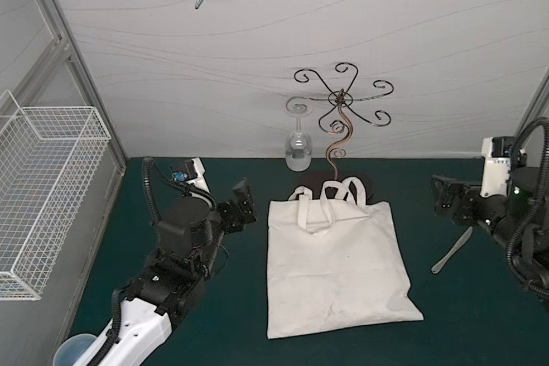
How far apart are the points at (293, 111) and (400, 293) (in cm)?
46.9
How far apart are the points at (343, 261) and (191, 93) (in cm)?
60.2
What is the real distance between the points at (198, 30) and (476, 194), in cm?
72.7
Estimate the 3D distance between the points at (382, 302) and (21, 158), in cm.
78.1
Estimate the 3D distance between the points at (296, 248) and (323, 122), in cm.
32.9
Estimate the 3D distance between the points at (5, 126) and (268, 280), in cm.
60.1
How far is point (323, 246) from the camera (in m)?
1.007
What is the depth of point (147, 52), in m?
1.009
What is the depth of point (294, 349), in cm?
87.7
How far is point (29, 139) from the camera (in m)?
0.799
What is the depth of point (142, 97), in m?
1.083
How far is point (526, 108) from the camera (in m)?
1.139
